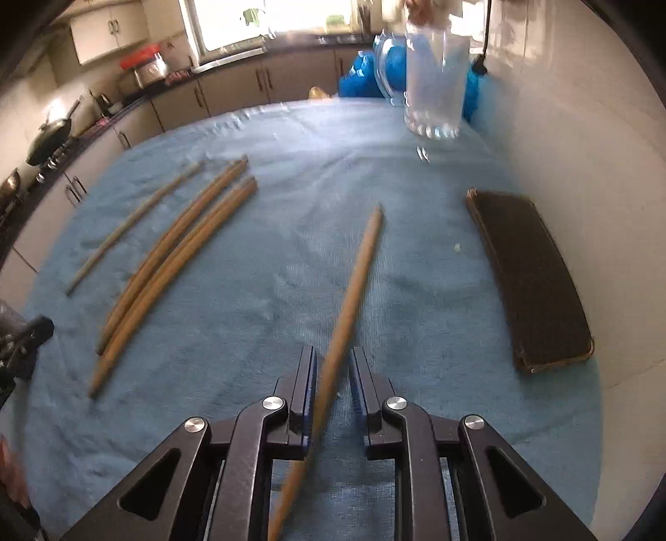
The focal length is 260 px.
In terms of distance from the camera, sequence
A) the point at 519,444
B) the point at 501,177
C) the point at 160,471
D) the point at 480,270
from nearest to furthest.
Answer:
the point at 160,471 < the point at 519,444 < the point at 480,270 < the point at 501,177

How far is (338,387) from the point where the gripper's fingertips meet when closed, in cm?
1.7

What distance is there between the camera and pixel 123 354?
141mm

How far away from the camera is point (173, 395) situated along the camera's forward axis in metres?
0.127

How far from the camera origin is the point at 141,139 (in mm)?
947

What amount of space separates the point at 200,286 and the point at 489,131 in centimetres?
58.1

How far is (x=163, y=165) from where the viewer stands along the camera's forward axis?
0.954 feet

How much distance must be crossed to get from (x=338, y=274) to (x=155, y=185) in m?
0.280

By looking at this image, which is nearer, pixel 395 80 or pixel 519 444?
pixel 519 444

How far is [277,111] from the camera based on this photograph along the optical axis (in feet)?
1.112

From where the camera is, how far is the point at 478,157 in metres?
0.236

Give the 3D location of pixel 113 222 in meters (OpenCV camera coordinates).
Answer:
(-0.274, -0.082, 0.232)

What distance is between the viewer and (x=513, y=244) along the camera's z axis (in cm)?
15.7

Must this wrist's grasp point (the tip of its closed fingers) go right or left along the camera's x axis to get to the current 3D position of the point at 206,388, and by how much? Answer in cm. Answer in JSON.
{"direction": "left", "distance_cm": 7.3}

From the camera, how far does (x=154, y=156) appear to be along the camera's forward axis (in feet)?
1.056

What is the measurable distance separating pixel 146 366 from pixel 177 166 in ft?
0.903

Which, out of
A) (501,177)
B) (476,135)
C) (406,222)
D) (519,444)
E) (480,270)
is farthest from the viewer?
(476,135)

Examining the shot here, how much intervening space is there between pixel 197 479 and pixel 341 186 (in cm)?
22.1

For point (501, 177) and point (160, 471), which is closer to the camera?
point (160, 471)

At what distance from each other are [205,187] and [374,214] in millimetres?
180

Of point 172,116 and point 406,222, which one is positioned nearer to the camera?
point 406,222

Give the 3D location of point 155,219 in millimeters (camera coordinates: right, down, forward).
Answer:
(-183, -72, 219)

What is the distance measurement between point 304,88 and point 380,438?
139.3 centimetres

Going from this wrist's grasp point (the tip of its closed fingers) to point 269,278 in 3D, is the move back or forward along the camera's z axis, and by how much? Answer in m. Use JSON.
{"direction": "forward", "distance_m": 0.038}

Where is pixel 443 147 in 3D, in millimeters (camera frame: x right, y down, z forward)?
(137, -165, 247)

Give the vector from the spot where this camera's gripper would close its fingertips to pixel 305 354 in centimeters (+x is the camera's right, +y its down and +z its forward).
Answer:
(-1.1, -0.6, -1.7)

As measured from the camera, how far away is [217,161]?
0.264 m
